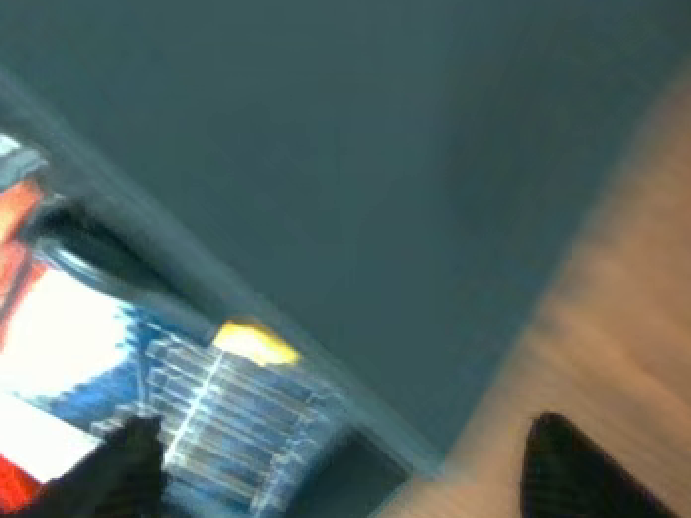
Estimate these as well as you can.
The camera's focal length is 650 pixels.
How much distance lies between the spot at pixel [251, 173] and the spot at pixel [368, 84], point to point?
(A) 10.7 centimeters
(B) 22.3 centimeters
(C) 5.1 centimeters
C
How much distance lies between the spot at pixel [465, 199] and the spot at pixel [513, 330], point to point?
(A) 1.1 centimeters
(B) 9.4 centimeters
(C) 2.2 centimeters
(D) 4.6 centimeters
D
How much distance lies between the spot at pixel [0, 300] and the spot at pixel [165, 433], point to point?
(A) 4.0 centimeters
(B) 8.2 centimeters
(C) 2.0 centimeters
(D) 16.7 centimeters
B
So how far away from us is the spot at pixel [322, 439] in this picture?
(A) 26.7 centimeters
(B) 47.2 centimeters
A
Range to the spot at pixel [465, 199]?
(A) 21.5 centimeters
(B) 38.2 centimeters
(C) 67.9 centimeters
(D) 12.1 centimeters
A
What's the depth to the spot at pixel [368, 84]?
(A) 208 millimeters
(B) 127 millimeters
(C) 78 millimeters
A
